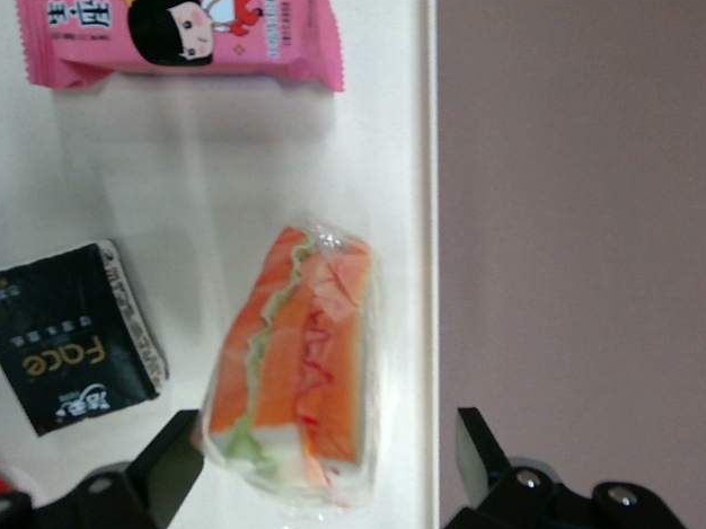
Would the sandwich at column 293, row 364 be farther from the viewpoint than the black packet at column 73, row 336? No.
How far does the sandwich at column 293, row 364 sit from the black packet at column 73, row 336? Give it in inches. The distance is about 4.3in.
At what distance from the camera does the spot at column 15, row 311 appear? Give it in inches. 6.9in.
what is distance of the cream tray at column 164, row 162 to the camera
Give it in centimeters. Its depth is about 20.0cm.
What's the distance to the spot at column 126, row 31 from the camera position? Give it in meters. Roughly 0.158m from the viewpoint.
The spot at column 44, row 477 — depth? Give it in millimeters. About 214mm.
